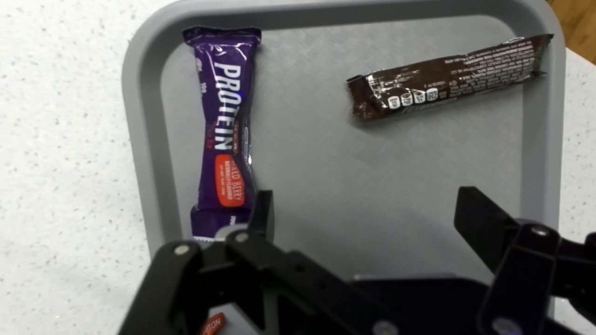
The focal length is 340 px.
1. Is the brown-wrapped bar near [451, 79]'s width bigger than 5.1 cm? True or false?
false
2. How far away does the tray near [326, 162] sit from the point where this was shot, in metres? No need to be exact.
The tray near [326, 162] sits about 0.26 m away.
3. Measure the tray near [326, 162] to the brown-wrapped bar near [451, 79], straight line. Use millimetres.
They're about 102 mm apart.
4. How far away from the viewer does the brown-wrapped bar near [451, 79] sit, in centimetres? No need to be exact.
About 22 cm.
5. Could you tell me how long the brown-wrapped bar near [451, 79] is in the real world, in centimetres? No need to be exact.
Around 13 cm, longest side.
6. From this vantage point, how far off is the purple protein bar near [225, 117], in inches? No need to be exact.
Close to 8 in.
